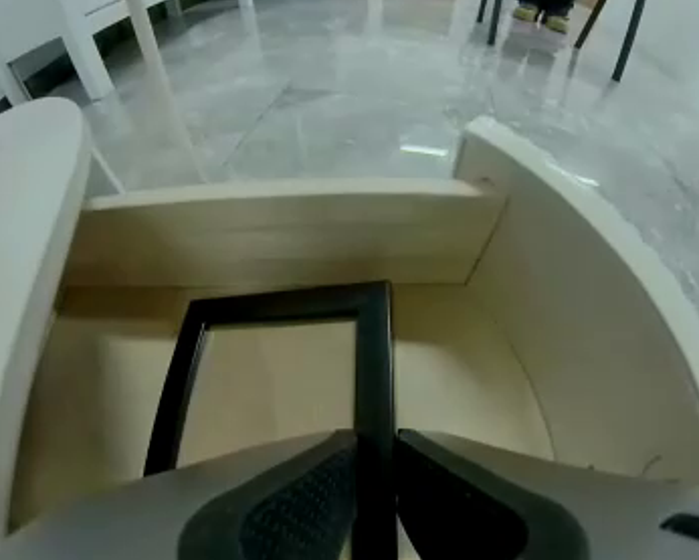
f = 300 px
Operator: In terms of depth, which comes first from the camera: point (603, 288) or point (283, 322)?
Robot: Point (603, 288)
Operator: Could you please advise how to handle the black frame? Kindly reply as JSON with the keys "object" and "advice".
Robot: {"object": "black frame", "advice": "Hold it gently but securely by one of its border bars, and lift it slowly so it doesn't knock against the surrounding walls."}
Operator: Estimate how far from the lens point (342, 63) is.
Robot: 60.0 cm
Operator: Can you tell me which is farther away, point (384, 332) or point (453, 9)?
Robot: Point (453, 9)
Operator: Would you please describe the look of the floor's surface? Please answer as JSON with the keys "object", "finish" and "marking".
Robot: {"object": "floor", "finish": "glossy and reflective", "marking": "grey with thin lines between tiles"}
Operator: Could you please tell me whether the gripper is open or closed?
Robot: Closed on the frame's edge.
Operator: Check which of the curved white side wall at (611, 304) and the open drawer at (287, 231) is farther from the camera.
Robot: The open drawer
